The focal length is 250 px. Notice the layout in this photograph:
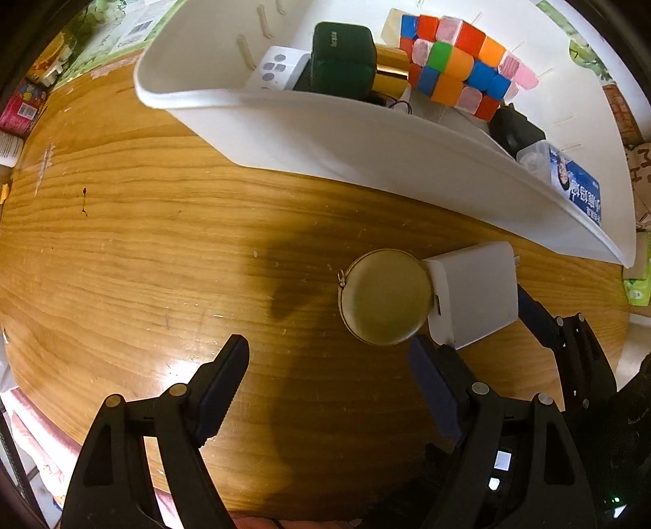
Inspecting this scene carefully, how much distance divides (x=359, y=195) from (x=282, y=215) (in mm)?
45

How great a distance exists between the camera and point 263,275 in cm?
13.7

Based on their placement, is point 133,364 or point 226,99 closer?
point 226,99

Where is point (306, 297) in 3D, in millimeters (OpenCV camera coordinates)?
(-11, 14, 140)

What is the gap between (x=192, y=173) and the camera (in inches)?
5.03

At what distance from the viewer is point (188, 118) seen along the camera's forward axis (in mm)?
61

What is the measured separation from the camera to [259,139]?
0.082m

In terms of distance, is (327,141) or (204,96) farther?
(327,141)

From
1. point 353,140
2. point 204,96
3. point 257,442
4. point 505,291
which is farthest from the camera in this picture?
point 257,442

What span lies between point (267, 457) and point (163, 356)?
106 mm

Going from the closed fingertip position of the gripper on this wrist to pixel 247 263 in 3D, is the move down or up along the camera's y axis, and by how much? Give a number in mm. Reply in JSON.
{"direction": "up", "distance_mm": 40}

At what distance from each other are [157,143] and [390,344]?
0.639 ft

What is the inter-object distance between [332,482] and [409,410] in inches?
3.67

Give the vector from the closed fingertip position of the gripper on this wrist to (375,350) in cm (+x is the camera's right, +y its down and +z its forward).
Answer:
(3.0, 1.3, 1.6)

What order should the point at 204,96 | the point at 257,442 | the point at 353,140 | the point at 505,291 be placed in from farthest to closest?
the point at 257,442, the point at 505,291, the point at 353,140, the point at 204,96

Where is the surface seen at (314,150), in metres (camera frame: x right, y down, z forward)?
(-0.004, -0.047, 0.088)

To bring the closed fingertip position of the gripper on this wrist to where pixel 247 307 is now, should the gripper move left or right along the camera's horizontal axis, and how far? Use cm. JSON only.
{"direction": "left", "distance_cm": 4.5}

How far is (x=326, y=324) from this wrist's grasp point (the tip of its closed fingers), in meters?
0.012

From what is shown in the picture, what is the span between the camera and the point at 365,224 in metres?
0.139

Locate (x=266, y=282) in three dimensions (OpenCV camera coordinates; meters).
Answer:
(-0.033, 0.006, 0.137)

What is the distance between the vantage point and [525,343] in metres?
0.160

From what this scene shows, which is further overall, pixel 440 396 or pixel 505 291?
pixel 505 291

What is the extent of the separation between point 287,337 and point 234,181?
95mm

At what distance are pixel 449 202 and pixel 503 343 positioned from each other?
0.411ft

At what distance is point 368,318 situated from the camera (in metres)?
0.127

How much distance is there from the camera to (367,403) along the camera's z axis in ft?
0.489

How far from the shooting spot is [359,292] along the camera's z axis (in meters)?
0.126
